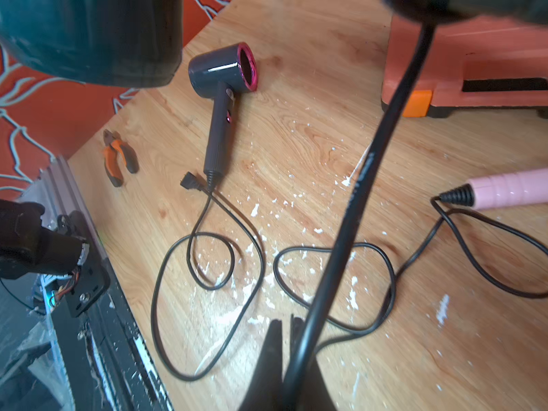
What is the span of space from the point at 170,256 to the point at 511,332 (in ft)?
1.403

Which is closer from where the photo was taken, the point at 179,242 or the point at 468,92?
the point at 468,92

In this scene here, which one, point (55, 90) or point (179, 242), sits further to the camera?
point (55, 90)

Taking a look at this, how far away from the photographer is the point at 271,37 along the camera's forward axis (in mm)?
500

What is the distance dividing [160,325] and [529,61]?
21.96 inches

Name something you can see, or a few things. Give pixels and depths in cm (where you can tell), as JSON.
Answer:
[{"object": "cord", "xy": [357, 188]}, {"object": "grey dryer", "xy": [221, 71], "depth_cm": 40.9}]

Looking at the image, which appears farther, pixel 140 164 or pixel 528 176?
pixel 140 164

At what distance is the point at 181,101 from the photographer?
1.714 feet

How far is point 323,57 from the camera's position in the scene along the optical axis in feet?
1.397

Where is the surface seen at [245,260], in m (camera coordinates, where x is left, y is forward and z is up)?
(0.039, 0.330, -0.072)

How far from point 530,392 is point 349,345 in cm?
15.3

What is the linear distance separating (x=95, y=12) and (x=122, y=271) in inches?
15.58

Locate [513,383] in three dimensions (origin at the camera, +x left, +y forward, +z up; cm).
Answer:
(-21.6, 19.7, -14.9)

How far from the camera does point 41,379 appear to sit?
37.2 cm

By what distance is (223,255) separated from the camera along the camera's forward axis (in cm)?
34.5

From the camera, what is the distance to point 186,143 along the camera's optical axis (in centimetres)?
46.4

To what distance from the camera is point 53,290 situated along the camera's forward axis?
0.432 metres

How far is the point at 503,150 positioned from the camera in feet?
0.870
